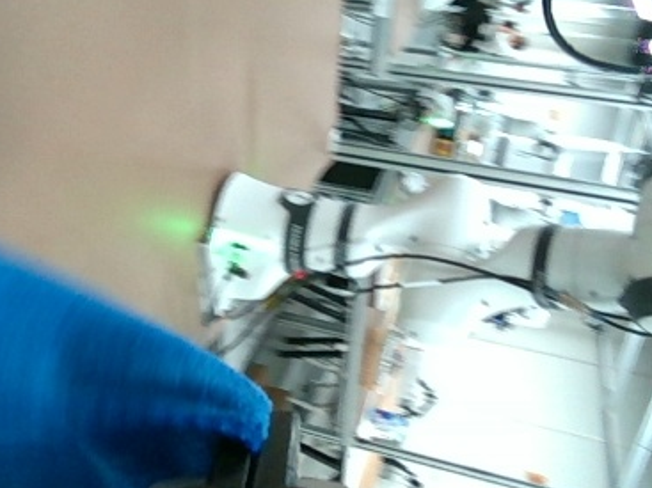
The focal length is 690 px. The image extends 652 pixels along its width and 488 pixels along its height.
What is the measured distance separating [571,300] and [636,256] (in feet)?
0.416

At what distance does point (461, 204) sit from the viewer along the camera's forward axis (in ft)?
3.234

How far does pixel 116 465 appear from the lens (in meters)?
0.201

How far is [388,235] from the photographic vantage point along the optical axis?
101.3 centimetres

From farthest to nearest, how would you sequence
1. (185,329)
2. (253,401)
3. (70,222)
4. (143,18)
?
(185,329)
(143,18)
(70,222)
(253,401)

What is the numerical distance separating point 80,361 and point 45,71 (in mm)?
450

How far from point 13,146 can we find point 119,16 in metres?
0.197

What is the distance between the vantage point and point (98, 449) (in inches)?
8.03

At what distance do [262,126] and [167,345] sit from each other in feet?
3.258

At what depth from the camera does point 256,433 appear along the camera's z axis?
0.480 ft

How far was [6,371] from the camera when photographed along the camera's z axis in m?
0.210

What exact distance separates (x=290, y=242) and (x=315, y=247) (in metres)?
0.040

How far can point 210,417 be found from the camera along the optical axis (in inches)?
6.67

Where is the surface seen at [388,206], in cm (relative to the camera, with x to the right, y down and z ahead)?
(9.2, -5.7, 103.6)

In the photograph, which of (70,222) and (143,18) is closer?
(70,222)

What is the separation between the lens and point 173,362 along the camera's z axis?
0.664 feet

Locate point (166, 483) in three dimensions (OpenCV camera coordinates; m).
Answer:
(-0.044, 0.065, 0.188)

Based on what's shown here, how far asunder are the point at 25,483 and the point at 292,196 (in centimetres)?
89.3

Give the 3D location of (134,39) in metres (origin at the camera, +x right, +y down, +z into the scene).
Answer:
(-0.205, -0.218, 0.717)

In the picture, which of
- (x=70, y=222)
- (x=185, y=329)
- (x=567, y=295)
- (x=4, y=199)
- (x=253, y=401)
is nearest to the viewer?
(x=253, y=401)

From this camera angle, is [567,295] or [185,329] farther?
[185,329]

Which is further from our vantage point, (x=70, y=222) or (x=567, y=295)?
(x=567, y=295)

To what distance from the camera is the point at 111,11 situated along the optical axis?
0.667 metres
